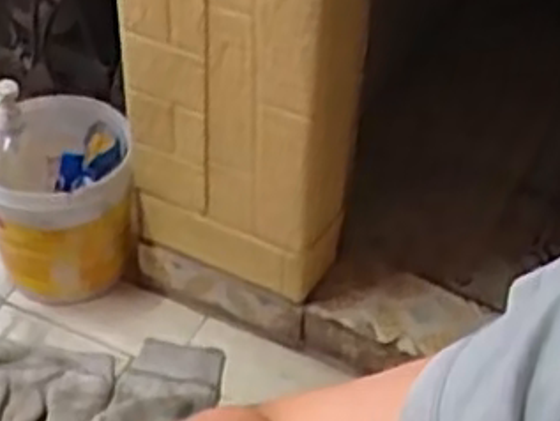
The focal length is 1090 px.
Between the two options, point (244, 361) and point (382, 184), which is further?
point (382, 184)

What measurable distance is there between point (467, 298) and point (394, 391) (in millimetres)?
884

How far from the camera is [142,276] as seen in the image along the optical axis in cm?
136.4

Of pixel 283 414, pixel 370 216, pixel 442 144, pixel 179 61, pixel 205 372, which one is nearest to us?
pixel 283 414

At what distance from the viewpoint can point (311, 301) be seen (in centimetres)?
123.5

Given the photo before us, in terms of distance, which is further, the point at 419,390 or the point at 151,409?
the point at 151,409

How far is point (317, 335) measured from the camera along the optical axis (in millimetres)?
1245

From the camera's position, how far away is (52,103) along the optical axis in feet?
4.236

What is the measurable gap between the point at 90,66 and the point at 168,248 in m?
0.290

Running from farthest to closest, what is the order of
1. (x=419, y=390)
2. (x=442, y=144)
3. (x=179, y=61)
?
(x=442, y=144), (x=179, y=61), (x=419, y=390)

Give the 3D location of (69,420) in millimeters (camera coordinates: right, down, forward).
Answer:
(-227, 227, 1164)

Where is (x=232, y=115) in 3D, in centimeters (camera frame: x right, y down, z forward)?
(-5.0, -9.8, 113.3)

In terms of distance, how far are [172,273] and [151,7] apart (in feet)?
1.263

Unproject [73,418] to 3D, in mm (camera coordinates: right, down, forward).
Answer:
(-224, 225, 1165)

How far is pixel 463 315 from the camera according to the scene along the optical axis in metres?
1.242

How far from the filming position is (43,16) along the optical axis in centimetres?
121.0

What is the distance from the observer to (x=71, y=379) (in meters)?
1.216

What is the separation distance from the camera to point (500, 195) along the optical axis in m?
1.437

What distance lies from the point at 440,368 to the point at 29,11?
1.148 m

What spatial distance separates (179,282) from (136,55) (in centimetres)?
33.7

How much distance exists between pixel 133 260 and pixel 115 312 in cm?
6.7

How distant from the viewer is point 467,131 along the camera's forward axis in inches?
63.52
